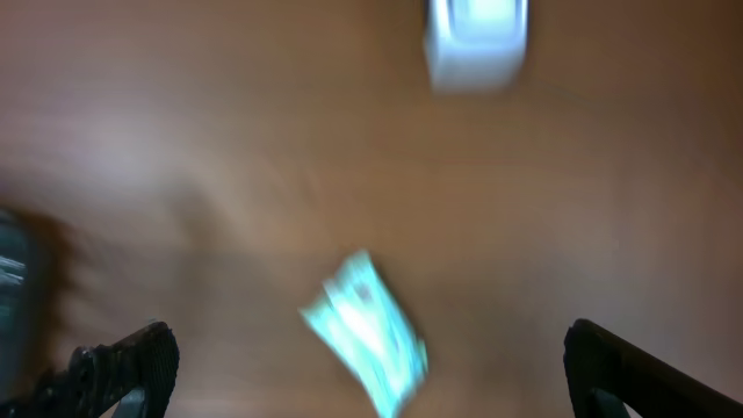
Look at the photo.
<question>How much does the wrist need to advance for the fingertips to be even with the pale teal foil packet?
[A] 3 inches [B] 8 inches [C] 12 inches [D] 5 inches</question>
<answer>[B] 8 inches</answer>
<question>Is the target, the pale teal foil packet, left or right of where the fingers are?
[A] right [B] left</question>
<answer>[B] left</answer>
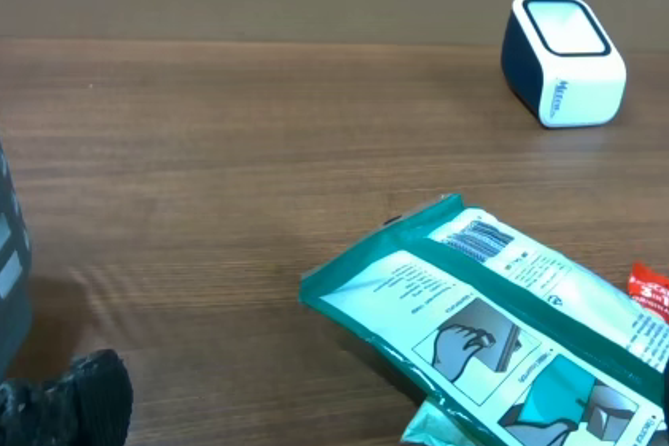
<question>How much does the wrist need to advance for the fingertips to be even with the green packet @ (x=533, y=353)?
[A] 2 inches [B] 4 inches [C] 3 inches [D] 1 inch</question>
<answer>[B] 4 inches</answer>
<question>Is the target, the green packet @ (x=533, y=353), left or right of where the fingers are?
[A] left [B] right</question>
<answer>[B] right</answer>
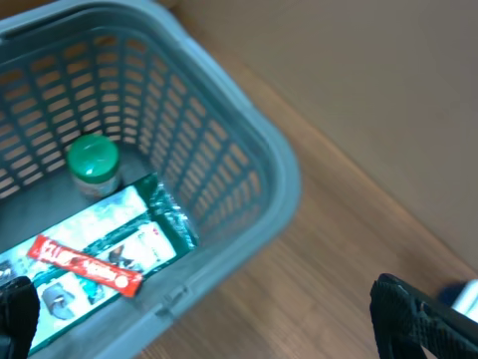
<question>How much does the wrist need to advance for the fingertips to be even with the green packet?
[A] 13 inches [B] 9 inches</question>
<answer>[A] 13 inches</answer>
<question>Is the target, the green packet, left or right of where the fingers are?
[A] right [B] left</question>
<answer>[B] left</answer>
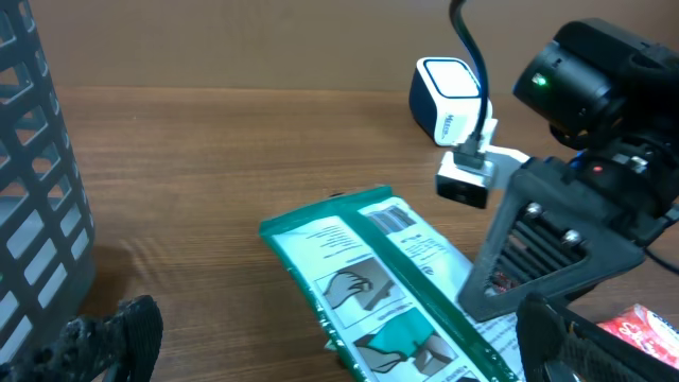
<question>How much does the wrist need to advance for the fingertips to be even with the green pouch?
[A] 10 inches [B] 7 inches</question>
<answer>[B] 7 inches</answer>
